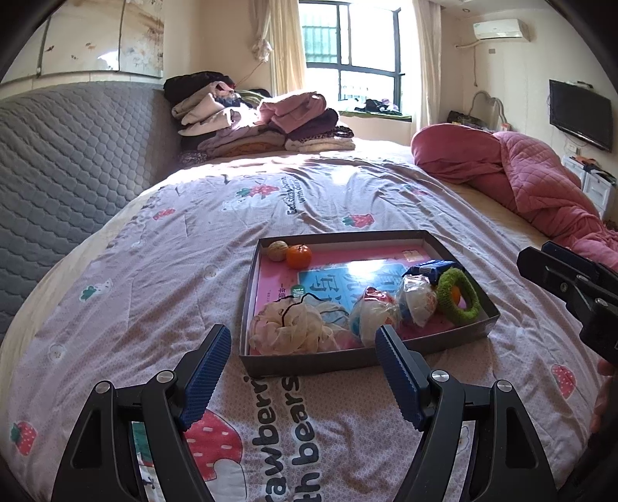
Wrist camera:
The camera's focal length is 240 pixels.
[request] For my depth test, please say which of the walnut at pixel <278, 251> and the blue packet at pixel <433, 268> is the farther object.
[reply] the walnut
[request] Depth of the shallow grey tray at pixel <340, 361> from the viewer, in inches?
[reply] 8.2 inches
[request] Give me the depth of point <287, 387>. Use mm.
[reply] 205 millimeters
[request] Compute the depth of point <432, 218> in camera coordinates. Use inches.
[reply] 19.2 inches
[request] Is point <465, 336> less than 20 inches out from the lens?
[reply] yes
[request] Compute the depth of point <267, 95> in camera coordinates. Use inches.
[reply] 83.2 inches
